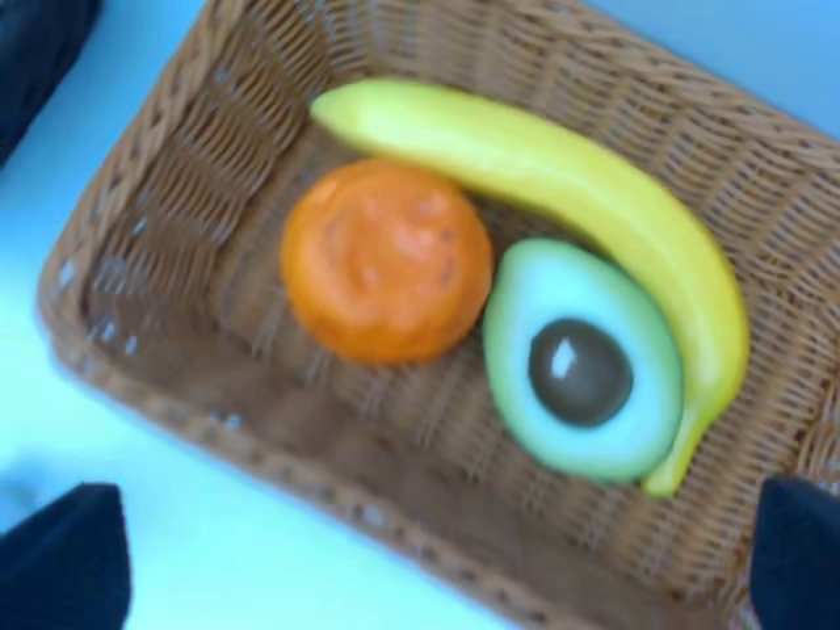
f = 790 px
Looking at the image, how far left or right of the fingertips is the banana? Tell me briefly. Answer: Best guess: 4.2cm to the right.
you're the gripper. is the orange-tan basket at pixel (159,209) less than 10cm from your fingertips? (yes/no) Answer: no
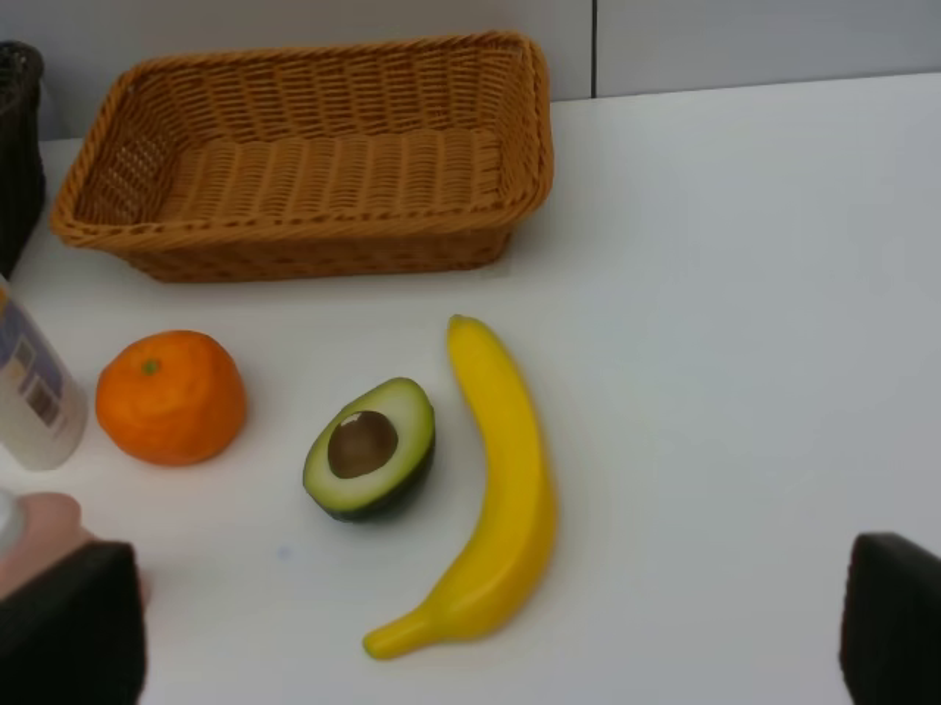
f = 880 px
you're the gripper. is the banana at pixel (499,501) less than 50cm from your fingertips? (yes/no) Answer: yes
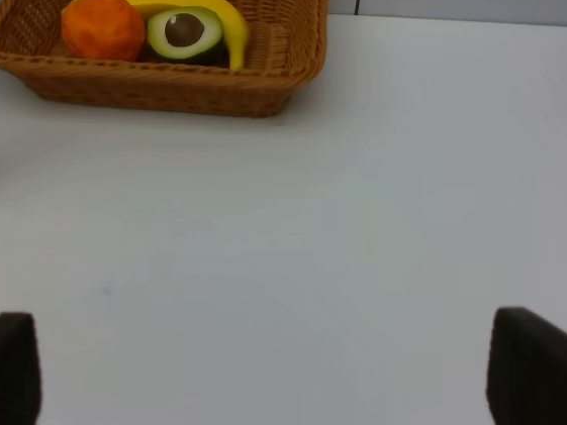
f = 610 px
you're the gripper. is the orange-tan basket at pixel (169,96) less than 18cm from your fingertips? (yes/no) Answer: no
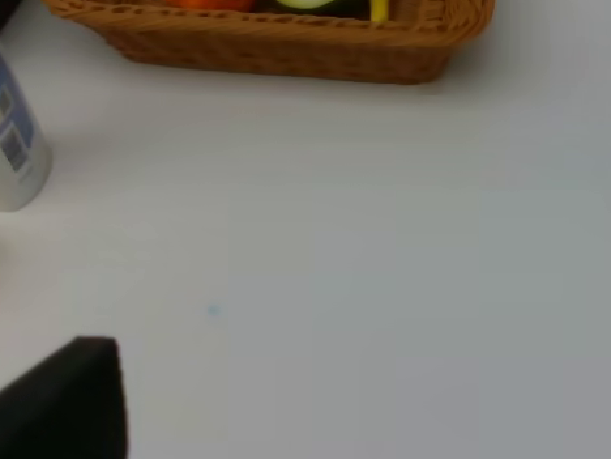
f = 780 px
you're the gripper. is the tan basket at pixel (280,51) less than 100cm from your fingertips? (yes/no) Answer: yes
